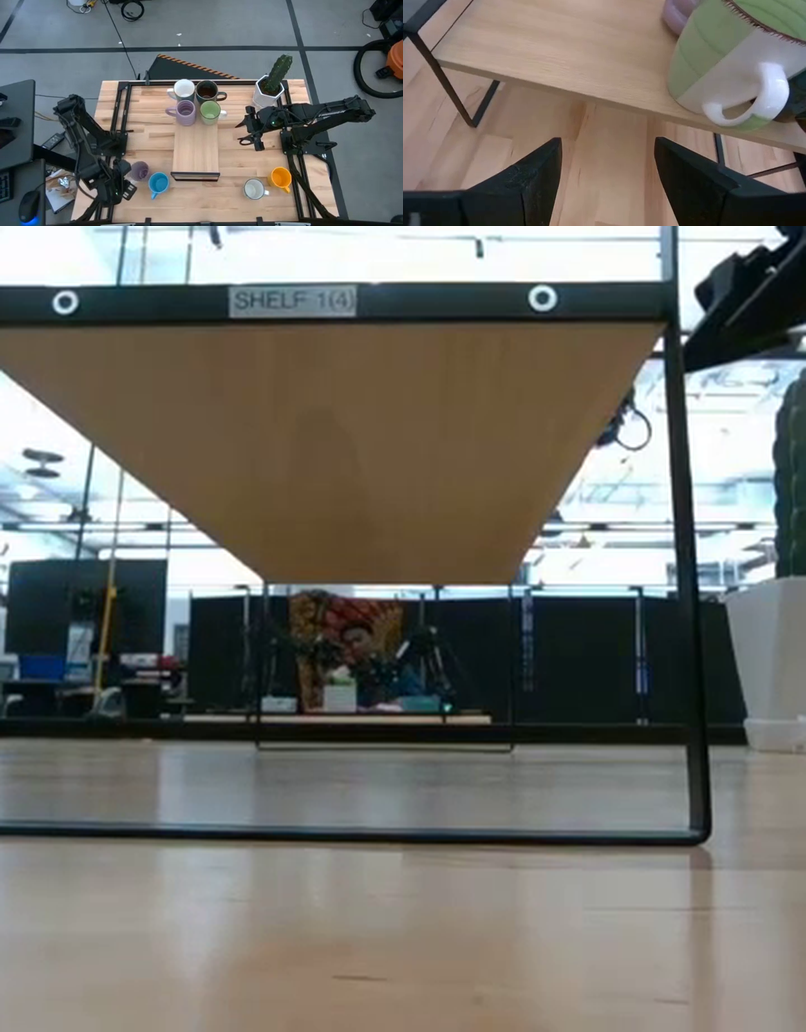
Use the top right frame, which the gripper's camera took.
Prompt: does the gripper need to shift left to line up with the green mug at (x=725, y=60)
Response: no

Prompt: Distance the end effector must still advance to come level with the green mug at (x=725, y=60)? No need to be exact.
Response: 5cm

